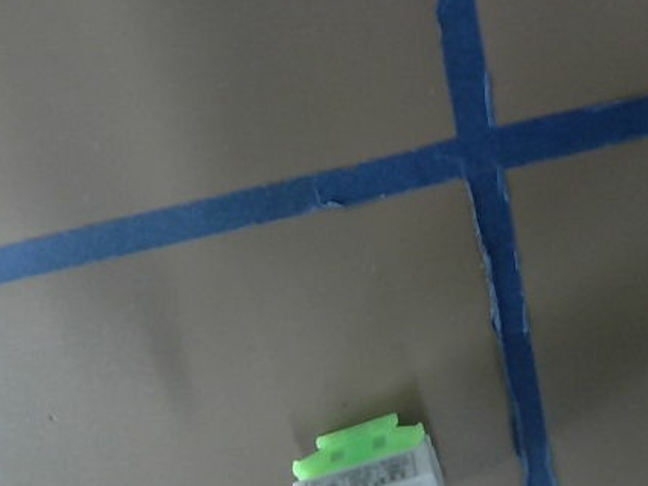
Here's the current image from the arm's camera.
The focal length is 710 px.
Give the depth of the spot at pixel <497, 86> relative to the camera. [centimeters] roughly 17.6 cm
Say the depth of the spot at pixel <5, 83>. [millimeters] roughly 177 mm
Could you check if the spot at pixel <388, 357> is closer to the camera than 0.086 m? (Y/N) N
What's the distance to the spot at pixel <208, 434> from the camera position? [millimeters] roughly 199 mm
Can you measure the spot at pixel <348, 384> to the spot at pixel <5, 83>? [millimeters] roughly 119 mm
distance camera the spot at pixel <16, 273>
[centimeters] roughly 18.8 cm
